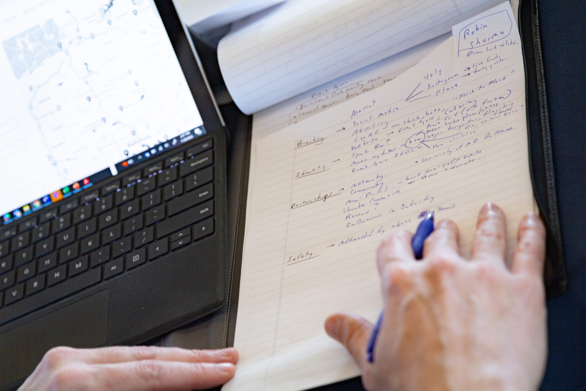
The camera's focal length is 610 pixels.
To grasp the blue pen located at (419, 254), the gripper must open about 9 mm.
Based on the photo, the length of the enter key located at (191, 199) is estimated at 39 mm.
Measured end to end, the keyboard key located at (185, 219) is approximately 49 mm.
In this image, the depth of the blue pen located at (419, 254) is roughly 369 mm.
